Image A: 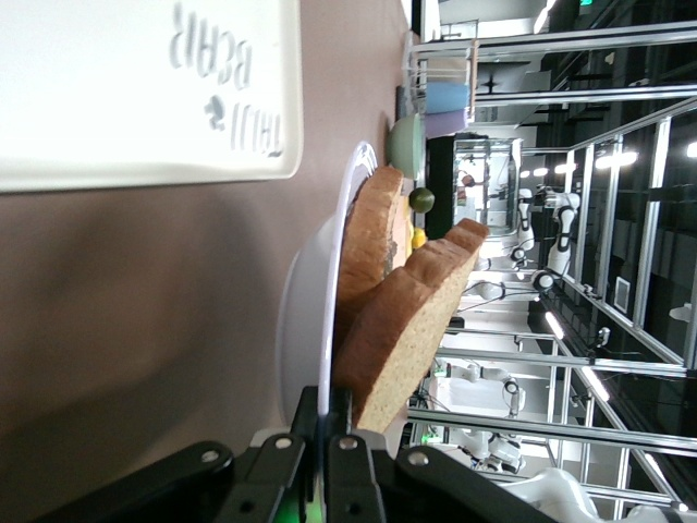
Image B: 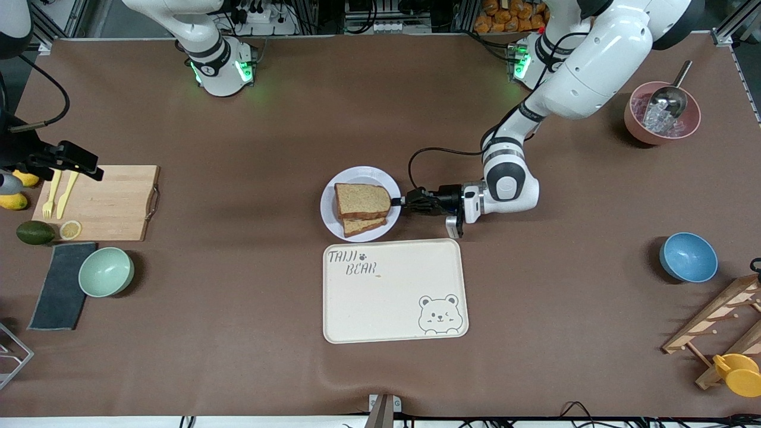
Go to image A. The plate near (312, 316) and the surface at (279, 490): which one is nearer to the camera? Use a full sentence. Between the plate near (312, 316) and the surface at (279, 490), the lens is nearest to the surface at (279, 490).
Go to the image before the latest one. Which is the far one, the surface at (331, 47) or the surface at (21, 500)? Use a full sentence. From the camera's viewpoint, the farther of the surface at (331, 47) and the surface at (21, 500) is the surface at (331, 47).
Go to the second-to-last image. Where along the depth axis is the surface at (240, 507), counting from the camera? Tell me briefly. The surface at (240, 507) sits 8.6 cm from the camera.
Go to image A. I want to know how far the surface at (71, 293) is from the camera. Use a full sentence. The estimated depth of the surface at (71, 293) from the camera is 15.1 cm.
